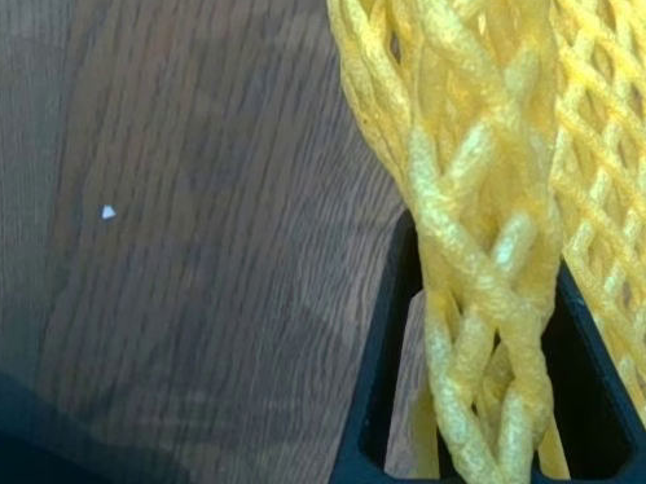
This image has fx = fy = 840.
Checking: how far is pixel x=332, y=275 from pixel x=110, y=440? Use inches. 7.5 in
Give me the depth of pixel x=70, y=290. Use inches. 19.2 in
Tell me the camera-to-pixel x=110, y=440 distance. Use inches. 21.0 in
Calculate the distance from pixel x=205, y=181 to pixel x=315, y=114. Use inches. 2.8 in
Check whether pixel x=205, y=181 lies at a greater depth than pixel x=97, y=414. no
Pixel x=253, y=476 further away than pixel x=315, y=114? yes
